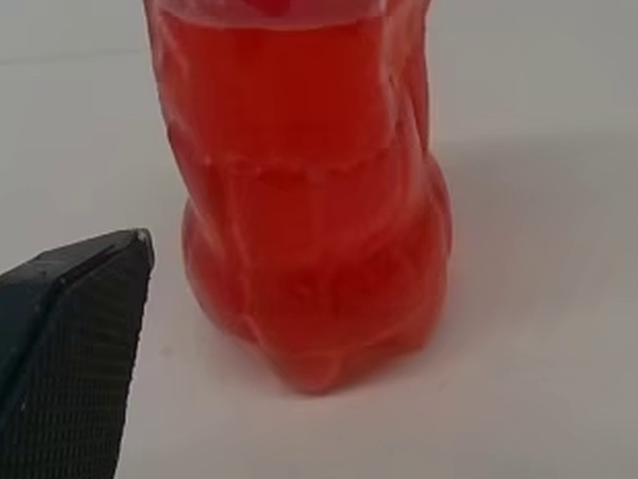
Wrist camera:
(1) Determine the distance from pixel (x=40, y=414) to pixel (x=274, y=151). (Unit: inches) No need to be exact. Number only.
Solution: 3
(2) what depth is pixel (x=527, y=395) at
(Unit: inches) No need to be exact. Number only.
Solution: 7
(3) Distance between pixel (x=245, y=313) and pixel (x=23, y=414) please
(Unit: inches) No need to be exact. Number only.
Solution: 4
